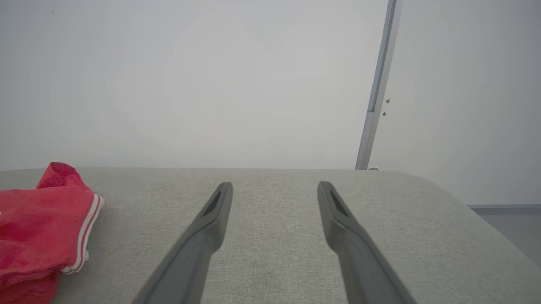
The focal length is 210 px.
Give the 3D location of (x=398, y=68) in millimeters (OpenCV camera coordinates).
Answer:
(364, -234, 583)

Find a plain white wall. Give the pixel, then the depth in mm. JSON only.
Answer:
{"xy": [190, 84], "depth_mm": 533}

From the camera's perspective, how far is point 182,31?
48.6 cm

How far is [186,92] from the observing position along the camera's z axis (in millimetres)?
542

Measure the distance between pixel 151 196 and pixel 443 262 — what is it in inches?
16.26

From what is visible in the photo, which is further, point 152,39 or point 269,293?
point 152,39

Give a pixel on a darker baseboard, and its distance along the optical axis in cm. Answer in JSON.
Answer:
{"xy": [503, 208], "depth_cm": 79.5}

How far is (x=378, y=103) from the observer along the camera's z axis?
2.040ft

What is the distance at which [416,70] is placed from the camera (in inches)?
23.07

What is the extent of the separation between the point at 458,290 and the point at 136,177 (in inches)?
20.02

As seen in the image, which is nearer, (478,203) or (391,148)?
(391,148)

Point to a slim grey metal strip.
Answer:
(378, 84)

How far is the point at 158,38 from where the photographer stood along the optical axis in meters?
0.491

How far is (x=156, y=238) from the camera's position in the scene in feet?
0.857

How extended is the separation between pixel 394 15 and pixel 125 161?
0.828 metres

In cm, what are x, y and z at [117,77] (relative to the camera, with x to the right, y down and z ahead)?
(-38.6, -18.9, 52.4)

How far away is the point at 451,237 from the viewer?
0.272 meters

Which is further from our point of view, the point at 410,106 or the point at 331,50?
the point at 410,106

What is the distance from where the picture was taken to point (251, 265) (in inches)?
9.03

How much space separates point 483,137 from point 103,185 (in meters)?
1.064
